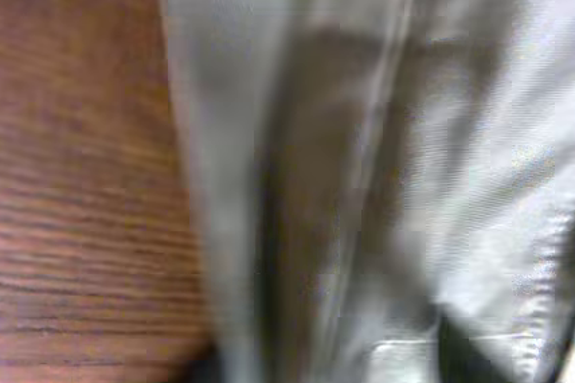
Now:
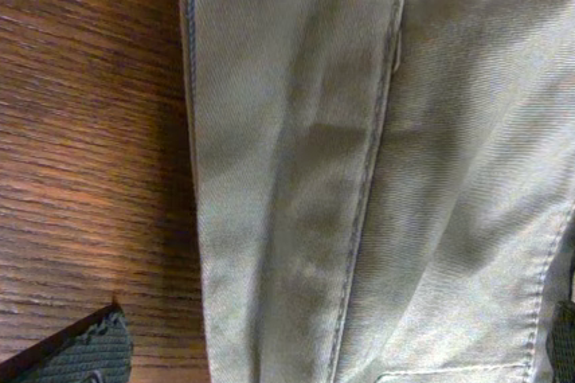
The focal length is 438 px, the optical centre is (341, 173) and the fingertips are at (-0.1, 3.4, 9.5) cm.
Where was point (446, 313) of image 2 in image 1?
[454, 275]
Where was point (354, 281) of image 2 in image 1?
[363, 234]
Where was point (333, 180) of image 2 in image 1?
[343, 104]
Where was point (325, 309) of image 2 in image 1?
[329, 269]
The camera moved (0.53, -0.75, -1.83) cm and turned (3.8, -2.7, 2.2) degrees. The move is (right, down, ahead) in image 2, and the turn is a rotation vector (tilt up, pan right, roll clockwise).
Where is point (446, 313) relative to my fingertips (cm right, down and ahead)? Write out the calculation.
In image 1: (454, 275)
Lens distortion: small
Corrected for the turn = (454, 275) rotated by (-3.8, 2.7, -2.2) degrees = (483, 303)
Shift in x = 483 − 446 = 37 px
Pixels from centre = 483 − 341 = 142 px
Depth = (focal length × move right − pixels from centre × move ahead) / shift = (438 × 0.53 − 142 × (-1.83)) / 37 = (232.14 − (-259.86)) / 37 = 492 / 37 = 13.3 cm
Right of the camera = (x − centre x) × depth / focal length = (446 − 341) × 13.3 / 438 = 3.2 cm
Down from the camera = (y − centre y) × depth / focal length = (313 − 173) × 13.3 / 438 = 4.3 cm
From the fingertips = (right, down, depth) − fingertips = (3.2, 4.3, 13.3) − (-0.1, 3.4, 9.5) = (3.3, 0.9, 3.8) cm
If I closed now, would that point be between the fingertips? no
